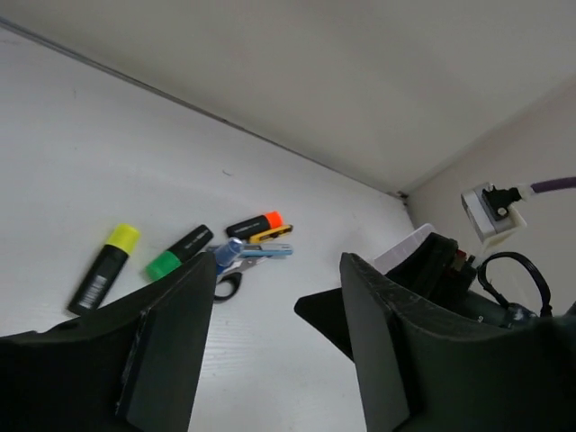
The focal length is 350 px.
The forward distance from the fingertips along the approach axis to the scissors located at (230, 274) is 14.8 centimeters.
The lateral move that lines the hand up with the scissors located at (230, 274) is 6.9 centimeters left.
